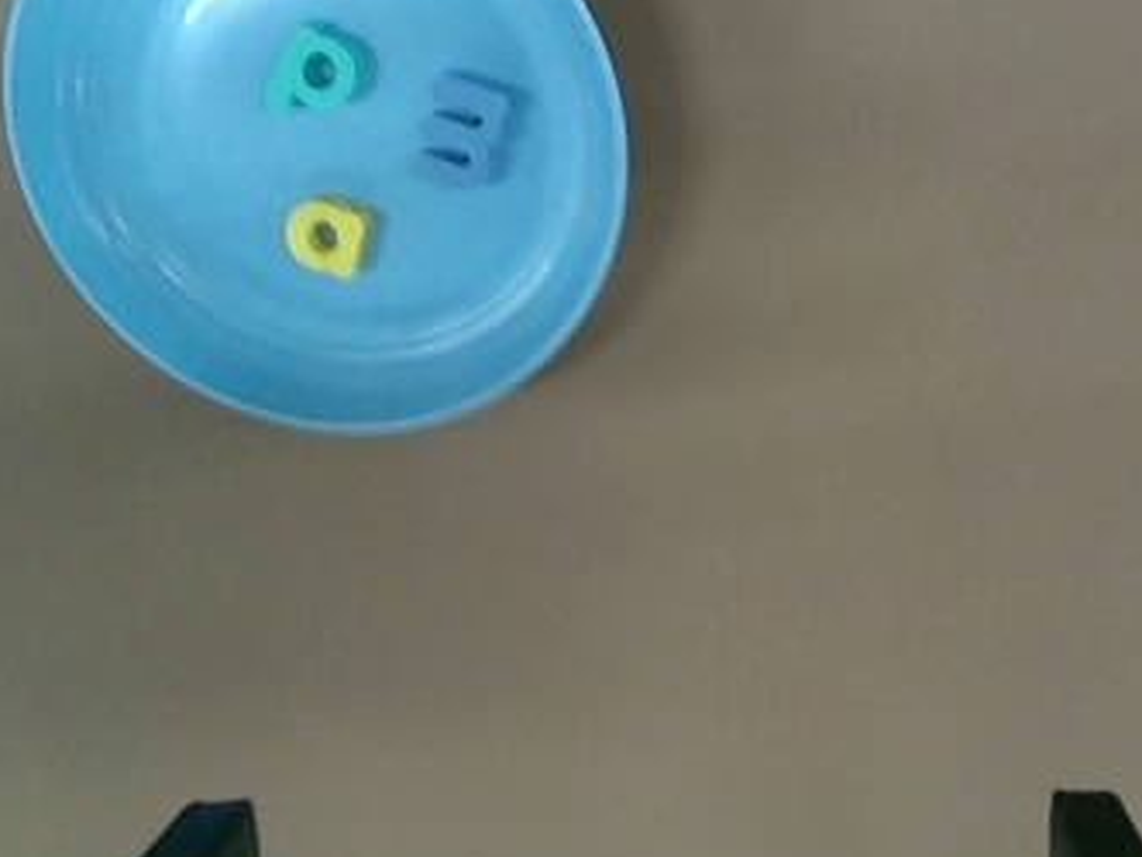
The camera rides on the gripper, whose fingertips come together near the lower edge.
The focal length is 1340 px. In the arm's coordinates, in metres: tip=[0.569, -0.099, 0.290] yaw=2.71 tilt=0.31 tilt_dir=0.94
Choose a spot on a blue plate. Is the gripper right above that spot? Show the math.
Blue plate: at (118, 280)
Going straight down, the gripper lands at: (767, 155)
Offset right in the picture ≈ -0.217 m
Offset up in the picture ≈ -0.036 m
Picture right, in the arm's axes = (cos(yaw), sin(yaw)) = (cos(2.71), sin(2.71)) = (-0.908, 0.418)
Picture up, in the arm's axes = (-sin(yaw), cos(yaw)) = (-0.418, -0.908)
Move = offset right × picture right + offset up × picture up = -0.217 × (-0.908, 0.418) + (-0.036) × (-0.418, -0.908) = (0.212, -0.058) m
Goal = tip + move = (0.569, -0.099) + (0.212, -0.058) = (0.781, -0.157) m
Length of the move = √(0.212² + (-0.058)²) = 0.220 m
Lined up (within 0.02 m)? 0.220 ≥ 0.02, so no
